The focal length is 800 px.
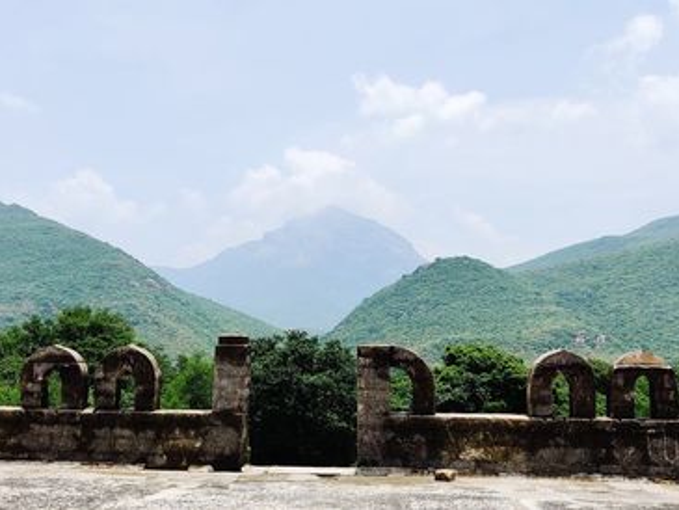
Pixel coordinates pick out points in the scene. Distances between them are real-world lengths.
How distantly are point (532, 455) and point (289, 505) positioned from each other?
13.0 ft

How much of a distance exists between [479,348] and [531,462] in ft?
112

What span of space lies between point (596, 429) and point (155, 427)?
571 cm

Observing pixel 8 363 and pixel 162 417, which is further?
pixel 8 363

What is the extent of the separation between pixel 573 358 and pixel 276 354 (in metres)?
31.4

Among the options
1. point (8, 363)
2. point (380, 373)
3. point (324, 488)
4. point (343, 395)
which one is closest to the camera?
point (324, 488)

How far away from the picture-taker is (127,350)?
10.7 meters

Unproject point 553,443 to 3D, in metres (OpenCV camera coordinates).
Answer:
(2.73, 2.42, 10.37)

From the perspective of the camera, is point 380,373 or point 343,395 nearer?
point 380,373

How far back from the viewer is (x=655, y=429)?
1034 centimetres

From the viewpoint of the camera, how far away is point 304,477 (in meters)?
9.87

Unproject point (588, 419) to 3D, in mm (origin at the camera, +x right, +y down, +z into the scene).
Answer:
(3200, 2117, 10433)

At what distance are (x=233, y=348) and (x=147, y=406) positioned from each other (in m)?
1.41

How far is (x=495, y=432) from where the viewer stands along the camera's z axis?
10448 millimetres

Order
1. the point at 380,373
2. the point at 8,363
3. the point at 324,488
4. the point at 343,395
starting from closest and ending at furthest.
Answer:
the point at 324,488, the point at 380,373, the point at 343,395, the point at 8,363

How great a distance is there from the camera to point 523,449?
10.4m

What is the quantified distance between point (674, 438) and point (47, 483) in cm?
765

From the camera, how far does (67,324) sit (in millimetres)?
53840

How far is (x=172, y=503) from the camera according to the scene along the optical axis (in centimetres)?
772

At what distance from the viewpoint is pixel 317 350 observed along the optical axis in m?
41.7

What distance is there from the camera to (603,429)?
10.4 m

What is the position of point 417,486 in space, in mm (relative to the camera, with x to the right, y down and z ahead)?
(889, 2645, 9214)

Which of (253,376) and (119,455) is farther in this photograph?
(253,376)
